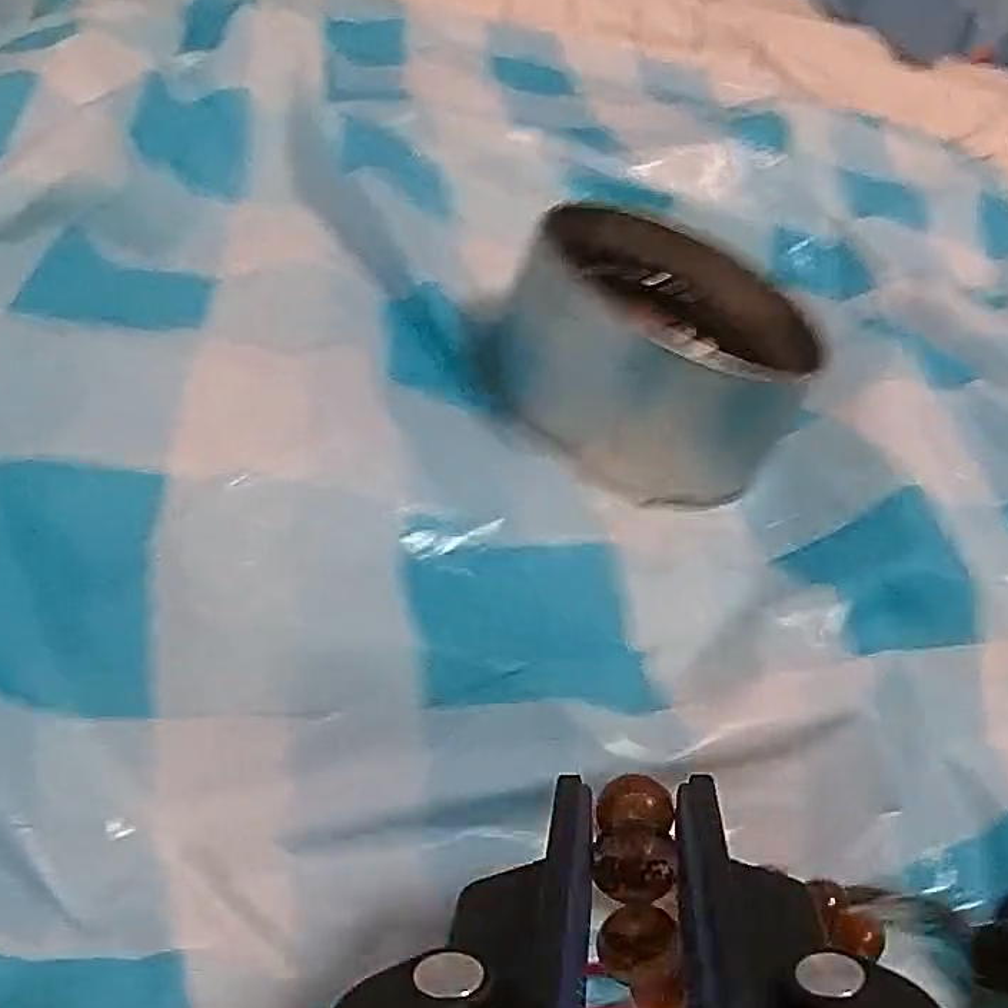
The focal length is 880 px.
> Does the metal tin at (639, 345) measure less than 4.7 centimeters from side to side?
no
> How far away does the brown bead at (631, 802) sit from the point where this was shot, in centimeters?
13.1
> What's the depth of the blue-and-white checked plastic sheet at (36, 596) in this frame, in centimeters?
15.4
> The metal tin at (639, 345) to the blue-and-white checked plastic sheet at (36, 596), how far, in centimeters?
15.7
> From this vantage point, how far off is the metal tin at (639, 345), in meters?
0.221
